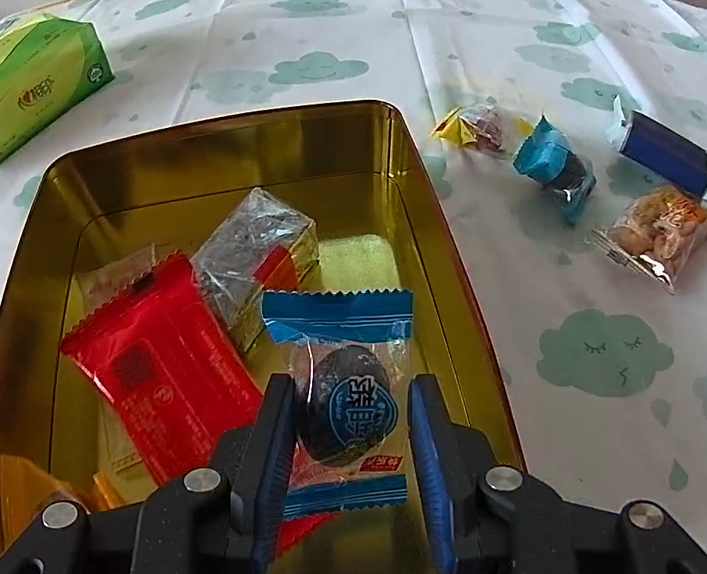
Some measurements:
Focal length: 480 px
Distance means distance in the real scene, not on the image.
A straight line from the spot at (x=194, y=306) to the spot at (x=214, y=140) would be 0.089 m long.
A straight line from the spot at (x=230, y=470) to the spot at (x=488, y=275) would be 0.164 m long.
A straight line from the spot at (x=108, y=70) to the spot at (x=526, y=65) would be 0.326 m long.
